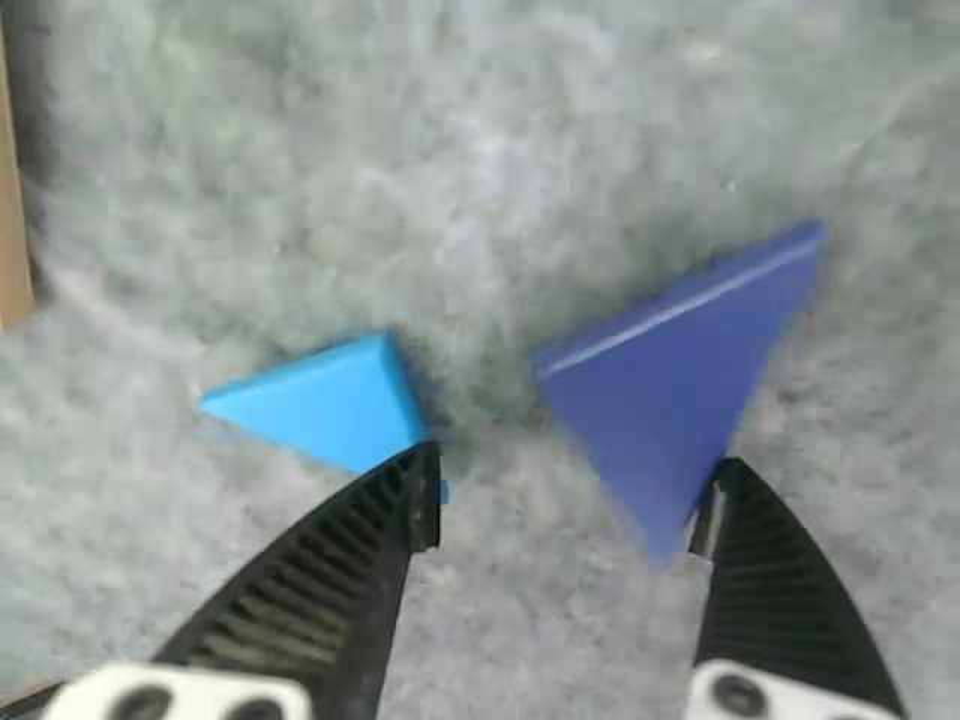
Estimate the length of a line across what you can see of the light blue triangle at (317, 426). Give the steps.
Physical span ~ 2.1 cm
Edges: (293, 362), (332, 464)
Span in the image = sqrt((332 - 293)**2 + (464 - 362)**2) = 109 px
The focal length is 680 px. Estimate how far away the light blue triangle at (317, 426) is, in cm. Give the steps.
Depth = focal length * physical span / span in the image = 680 * 2.1 / 109 = 13.1 cm
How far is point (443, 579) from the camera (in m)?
0.156
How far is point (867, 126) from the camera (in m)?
0.099
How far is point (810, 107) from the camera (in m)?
0.098
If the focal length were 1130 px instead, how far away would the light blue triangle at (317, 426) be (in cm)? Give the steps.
Depth = focal length * physical span / span in the image = 1130 * 2.1 / 109 = 21.8 cm
